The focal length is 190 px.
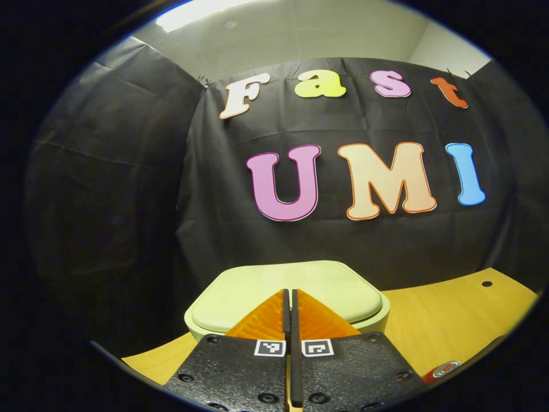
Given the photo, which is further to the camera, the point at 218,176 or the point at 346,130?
the point at 218,176

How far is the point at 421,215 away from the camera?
1.577 feet

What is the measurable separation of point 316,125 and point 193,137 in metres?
0.622

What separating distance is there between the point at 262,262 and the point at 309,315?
652 mm

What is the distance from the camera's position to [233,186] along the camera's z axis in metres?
0.763

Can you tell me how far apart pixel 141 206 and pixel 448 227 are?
44.25 inches

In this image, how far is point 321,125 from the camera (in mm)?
616

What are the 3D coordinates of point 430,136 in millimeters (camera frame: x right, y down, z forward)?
(583, -312, 457)

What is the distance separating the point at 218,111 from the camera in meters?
0.801

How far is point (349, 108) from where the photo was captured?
1.910 feet

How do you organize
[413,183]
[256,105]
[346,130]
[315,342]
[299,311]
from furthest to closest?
1. [256,105]
2. [346,130]
3. [413,183]
4. [299,311]
5. [315,342]

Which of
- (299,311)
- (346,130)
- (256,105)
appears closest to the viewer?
(299,311)

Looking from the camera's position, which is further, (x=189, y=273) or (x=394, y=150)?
(x=189, y=273)

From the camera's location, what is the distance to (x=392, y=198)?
0.523m

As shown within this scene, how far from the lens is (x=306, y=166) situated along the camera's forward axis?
63.0 centimetres

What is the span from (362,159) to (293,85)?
512mm

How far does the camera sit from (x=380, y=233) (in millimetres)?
544

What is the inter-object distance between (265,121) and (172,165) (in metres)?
0.464

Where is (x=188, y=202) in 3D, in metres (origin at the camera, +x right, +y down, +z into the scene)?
(-0.409, -0.021, 0.799)

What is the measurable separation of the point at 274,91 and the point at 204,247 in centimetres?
87.3

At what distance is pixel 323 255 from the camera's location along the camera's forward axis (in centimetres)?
62.6

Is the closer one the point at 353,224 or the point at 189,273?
the point at 353,224

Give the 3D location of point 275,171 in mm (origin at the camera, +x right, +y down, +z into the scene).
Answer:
(4, -147, 683)
